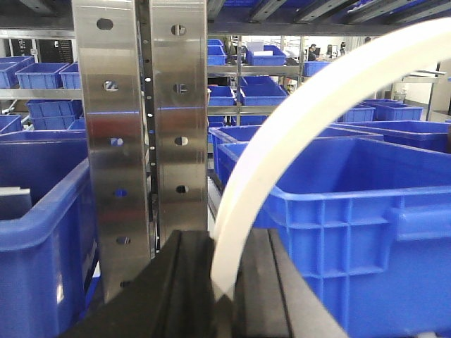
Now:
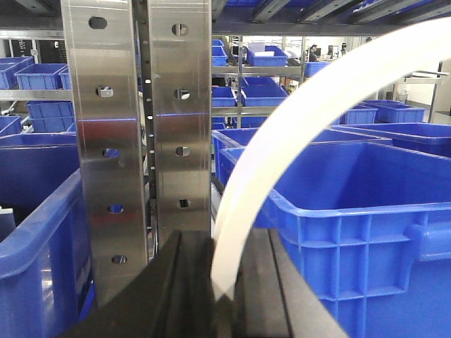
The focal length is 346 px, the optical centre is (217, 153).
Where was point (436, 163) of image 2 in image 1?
[422, 156]
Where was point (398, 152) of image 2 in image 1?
[387, 146]
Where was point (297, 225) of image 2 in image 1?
[285, 208]
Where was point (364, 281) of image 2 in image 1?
[347, 260]
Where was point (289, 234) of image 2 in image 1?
[278, 216]
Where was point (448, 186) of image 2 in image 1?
[433, 178]
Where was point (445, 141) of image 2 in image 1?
[434, 137]
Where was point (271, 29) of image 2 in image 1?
[268, 29]
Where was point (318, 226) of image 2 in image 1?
[304, 209]
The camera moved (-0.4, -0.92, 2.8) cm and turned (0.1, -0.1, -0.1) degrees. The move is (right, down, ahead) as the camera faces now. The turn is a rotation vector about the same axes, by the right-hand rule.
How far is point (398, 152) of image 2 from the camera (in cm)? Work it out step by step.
In image 1: (387, 146)
Lens distortion: small
With the camera's turn undone = (387, 146) rotated by (-0.1, 0.1, 0.1) degrees = (388, 147)
Parallax in x = 388 - 398 = -10 px
Pixels from centre = 388 - 217 = 171 px
Depth = (focal length * move right - pixels from centre * move ahead) / parallax = (346 * (-0.4) - 171 * 2.8) / (-10) = (-138.4 - 478.8) / (-10) = -617.2 / (-10) = 61.7 cm
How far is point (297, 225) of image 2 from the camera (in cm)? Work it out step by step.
In image 1: (285, 208)
Lens distortion: small
With the camera's turn undone = (285, 208) rotated by (-0.1, 0.1, 0.1) degrees = (286, 209)
Parallax in y = 209 - 225 = -16 px
Pixels from centre = 209 - 153 = 56 px
Depth = (focal length * move down - pixels from centre * move ahead) / parallax = (346 * (-0.92) - 56 * 2.8) / (-16) = (-318.32 - 156.8) / (-16) = -475.12 / (-16) = 29.7 cm
